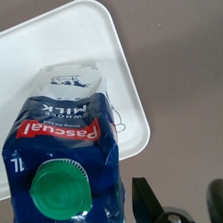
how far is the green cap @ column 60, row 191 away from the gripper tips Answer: Roughly 2.8cm
